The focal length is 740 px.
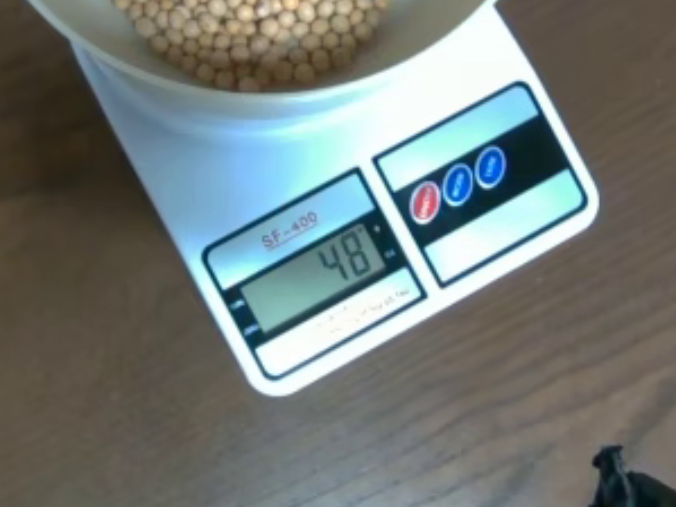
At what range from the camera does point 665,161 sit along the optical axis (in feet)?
1.03

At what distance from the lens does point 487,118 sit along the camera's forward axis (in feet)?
0.94

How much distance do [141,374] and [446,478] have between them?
0.12m

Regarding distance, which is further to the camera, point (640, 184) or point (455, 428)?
point (640, 184)

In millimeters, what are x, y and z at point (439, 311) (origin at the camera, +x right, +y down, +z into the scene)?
(38, 23, 293)

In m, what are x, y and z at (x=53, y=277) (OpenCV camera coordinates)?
(-0.112, 0.009, 0.278)

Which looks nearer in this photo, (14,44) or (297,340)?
(297,340)

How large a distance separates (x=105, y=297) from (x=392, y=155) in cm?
12.3

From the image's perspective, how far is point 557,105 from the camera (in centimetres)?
31.2

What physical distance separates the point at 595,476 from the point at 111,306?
196 millimetres

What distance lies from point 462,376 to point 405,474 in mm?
43

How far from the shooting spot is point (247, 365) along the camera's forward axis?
26.6 centimetres

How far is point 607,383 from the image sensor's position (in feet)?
0.97

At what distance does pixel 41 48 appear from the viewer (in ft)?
0.95

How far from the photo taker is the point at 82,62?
27.7 cm

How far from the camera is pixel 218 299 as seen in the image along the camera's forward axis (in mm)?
265

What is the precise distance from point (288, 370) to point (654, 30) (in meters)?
0.21

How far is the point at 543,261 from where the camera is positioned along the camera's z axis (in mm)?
301

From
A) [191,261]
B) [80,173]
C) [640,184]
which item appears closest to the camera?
[191,261]

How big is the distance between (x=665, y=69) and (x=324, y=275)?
0.557ft

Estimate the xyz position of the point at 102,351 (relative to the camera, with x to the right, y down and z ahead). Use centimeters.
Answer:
(-9.1, 3.8, 27.6)

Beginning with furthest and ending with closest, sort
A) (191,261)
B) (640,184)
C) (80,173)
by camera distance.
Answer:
(640,184), (80,173), (191,261)

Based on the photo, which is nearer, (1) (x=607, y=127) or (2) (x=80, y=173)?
(2) (x=80, y=173)
